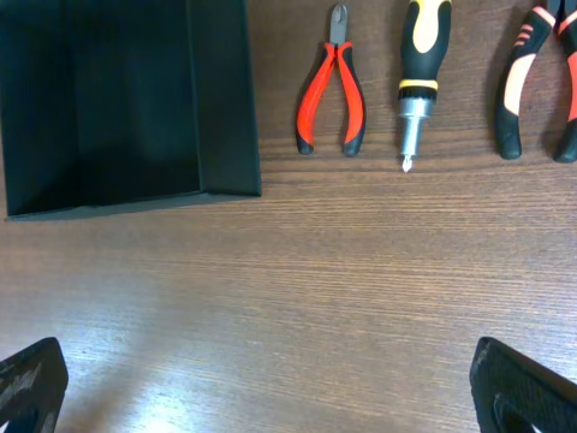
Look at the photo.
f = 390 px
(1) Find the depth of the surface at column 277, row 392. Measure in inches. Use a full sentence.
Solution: The surface at column 277, row 392 sits 12.5 in from the camera.
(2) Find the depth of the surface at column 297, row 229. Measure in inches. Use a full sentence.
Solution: The surface at column 297, row 229 sits 12.2 in from the camera.
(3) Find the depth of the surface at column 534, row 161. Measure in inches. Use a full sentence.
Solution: The surface at column 534, row 161 sits 10.0 in from the camera.
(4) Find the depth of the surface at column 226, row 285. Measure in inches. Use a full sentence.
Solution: The surface at column 226, row 285 sits 13.1 in from the camera.
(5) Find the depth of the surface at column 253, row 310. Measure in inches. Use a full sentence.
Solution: The surface at column 253, row 310 sits 12.8 in from the camera.
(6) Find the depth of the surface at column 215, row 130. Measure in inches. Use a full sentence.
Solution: The surface at column 215, row 130 sits 10.5 in from the camera.
